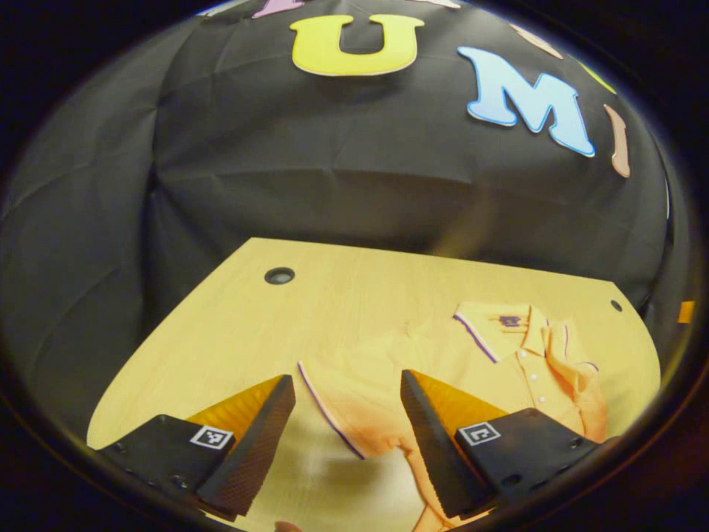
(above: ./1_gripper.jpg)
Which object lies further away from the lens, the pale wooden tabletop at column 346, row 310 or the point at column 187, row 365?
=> The pale wooden tabletop at column 346, row 310
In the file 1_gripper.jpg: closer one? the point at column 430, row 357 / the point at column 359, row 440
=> The point at column 359, row 440
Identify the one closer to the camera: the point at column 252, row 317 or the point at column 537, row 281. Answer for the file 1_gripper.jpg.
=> The point at column 252, row 317
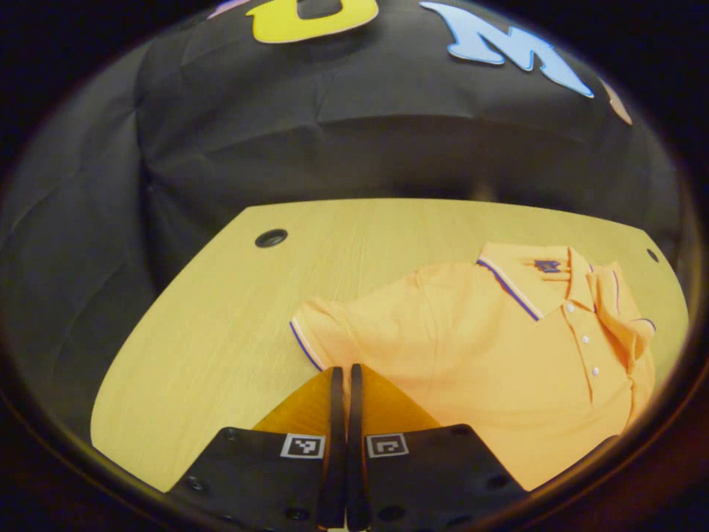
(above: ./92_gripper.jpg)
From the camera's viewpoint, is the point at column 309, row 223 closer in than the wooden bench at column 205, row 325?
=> No
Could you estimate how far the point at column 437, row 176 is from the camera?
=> 41.0cm
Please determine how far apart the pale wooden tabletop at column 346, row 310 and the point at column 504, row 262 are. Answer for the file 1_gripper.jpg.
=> 43.7cm
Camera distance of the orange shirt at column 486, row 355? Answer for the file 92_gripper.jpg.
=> 15.6cm
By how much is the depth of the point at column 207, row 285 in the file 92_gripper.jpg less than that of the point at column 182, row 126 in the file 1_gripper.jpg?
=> 15.5cm
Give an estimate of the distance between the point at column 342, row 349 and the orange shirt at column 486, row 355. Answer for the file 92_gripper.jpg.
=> 11.6cm
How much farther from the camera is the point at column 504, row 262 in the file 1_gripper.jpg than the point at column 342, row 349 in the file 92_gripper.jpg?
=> 36.0cm
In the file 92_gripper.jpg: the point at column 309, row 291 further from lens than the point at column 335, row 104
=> No
